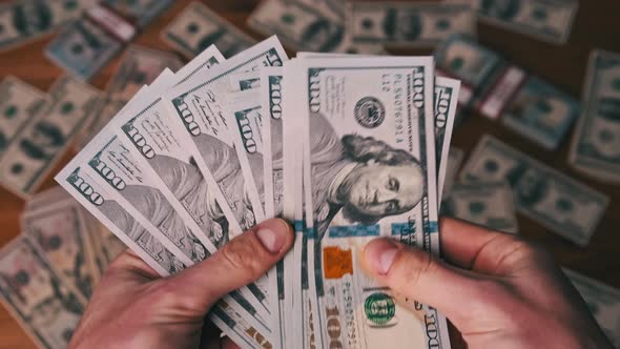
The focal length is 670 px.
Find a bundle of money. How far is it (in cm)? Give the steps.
Pixel: (508, 91)
Edge pixels: (438, 46), (567, 131)
Span in pixels = sqrt((567 - 438)^2 + (131 - 46)^2) = 154 px
Physical span: about 14.5 cm
Depth = focal length * physical span / span in pixels = 670 * 14.5 / 154 = 63.1 cm
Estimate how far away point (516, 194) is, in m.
0.608
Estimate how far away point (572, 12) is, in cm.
65.8
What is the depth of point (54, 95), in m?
0.639
